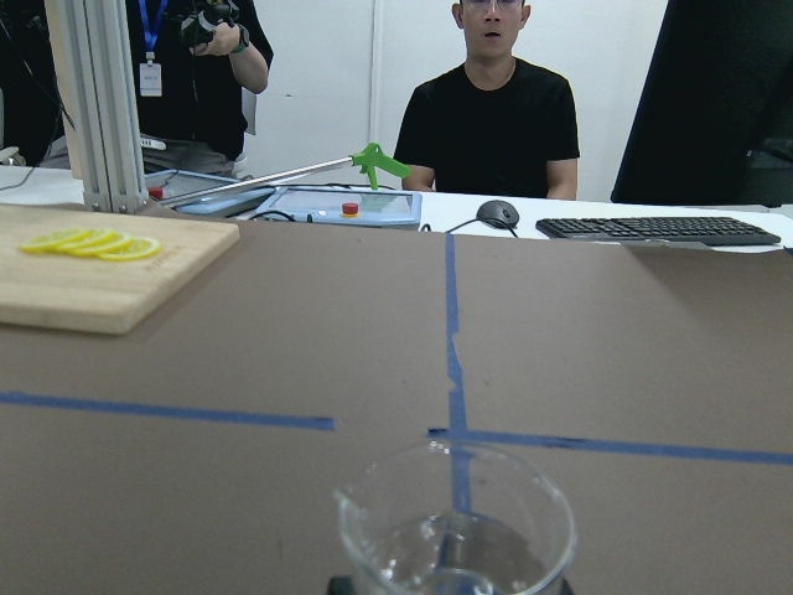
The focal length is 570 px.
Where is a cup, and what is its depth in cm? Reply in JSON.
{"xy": [447, 517], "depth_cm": 13.9}
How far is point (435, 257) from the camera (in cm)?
61.0
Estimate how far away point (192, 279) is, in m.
0.52
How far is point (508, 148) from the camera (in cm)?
156.9
